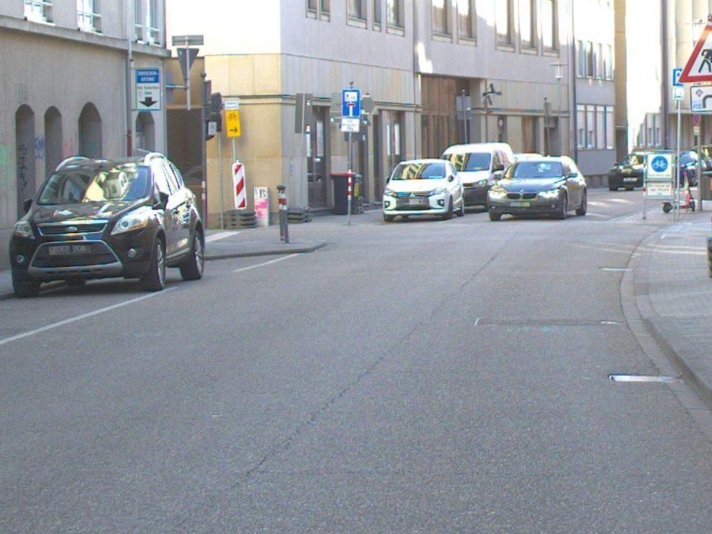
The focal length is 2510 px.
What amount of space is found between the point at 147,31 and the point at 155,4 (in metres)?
0.59

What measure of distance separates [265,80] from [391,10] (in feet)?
31.4

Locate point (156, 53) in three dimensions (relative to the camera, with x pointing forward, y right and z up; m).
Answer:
(44.08, -3.49, 3.72)

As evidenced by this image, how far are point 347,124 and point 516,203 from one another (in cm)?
753

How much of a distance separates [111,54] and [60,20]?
311 cm

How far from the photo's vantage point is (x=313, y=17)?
196ft

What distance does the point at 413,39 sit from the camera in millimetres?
70760

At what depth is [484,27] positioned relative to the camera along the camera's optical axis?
79158 millimetres

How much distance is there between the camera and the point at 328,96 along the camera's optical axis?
2343 inches

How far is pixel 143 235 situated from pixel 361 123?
27498 mm

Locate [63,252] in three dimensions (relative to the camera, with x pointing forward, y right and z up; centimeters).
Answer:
(3041, -353, 18)

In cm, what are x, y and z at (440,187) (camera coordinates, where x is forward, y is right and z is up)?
(6075, 205, 191)

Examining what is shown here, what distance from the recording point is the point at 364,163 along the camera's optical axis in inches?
2559

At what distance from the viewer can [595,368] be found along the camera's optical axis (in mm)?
18867

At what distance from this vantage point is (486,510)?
11.2 metres

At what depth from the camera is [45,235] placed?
99.9 feet

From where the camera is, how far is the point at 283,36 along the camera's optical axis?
194ft
